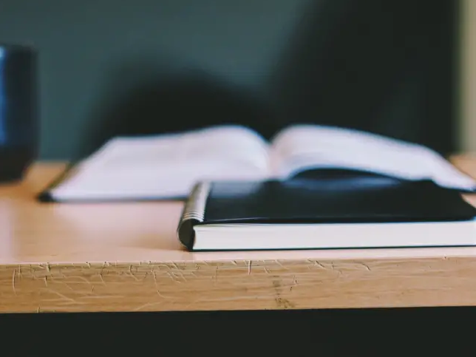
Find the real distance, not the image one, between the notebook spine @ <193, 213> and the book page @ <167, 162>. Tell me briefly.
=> Around 16.4 cm, point to point.
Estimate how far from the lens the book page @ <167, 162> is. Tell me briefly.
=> Around 74.8 cm.
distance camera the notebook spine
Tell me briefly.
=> I'd estimate 58.7 cm.
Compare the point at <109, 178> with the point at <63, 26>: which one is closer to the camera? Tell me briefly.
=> That's the point at <109, 178>.
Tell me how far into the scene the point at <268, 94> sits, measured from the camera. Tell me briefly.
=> About 94.8 cm.
